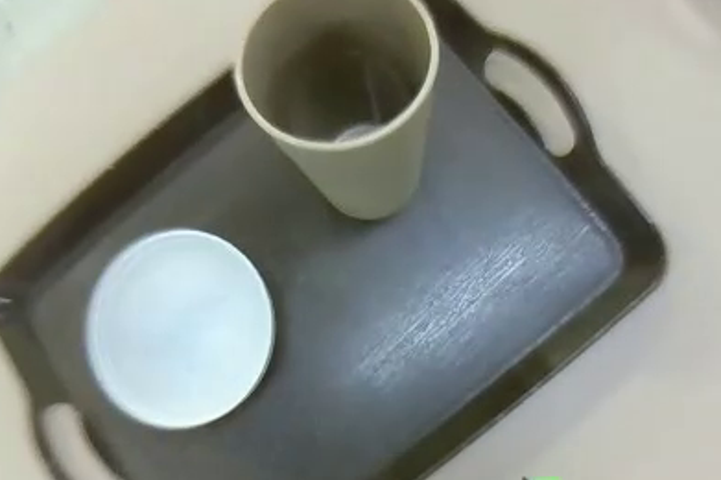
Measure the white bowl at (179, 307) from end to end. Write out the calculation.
Actual span ≈ 13.4 cm
Edge pixels: (178, 229), (178, 427)
Span in pixels = 427 − 229 = 198 px
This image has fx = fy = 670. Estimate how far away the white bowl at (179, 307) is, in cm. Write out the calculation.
Depth = focal length × actual span ÷ span in pixels = 670 × 13.4 ÷ 198 = 45.3 cm
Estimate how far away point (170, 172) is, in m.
0.467
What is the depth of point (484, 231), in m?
0.430
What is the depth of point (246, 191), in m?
0.455
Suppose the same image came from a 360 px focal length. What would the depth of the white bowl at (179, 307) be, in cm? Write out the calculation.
Depth = focal length × actual span ÷ span in pixels = 360 × 13.4 ÷ 198 = 24.4 cm
